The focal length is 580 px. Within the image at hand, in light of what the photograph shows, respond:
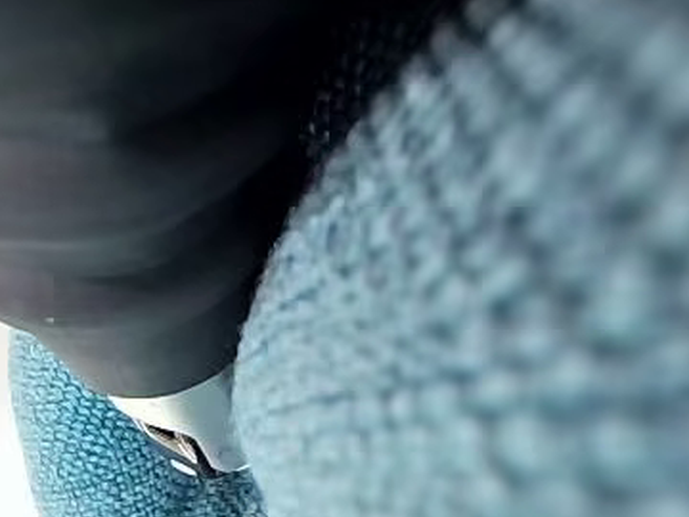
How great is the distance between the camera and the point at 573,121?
44 mm

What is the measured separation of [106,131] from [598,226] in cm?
4.6

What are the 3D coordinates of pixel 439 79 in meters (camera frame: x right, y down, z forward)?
(0.008, -0.015, 0.053)

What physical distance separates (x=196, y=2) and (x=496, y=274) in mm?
35

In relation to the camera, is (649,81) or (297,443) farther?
(297,443)

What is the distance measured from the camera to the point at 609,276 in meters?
0.041

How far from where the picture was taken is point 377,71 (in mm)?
63

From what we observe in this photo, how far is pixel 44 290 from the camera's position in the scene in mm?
76

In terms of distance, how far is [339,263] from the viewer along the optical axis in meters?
0.061

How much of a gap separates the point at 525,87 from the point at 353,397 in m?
0.032

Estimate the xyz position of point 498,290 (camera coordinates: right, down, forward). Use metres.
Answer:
(0.012, 0.003, 0.046)

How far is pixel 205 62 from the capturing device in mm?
58

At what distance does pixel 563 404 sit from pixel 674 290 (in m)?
0.012

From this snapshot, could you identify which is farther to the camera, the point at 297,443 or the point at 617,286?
the point at 297,443

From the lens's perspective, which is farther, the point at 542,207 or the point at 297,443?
the point at 297,443

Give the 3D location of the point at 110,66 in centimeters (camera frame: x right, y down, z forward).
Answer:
(-2.1, -1.7, 5.3)

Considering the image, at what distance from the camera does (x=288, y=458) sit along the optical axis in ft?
0.228

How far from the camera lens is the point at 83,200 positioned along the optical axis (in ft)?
0.218

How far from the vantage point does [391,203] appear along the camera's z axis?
0.055 meters

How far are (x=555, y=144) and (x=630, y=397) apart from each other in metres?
0.019
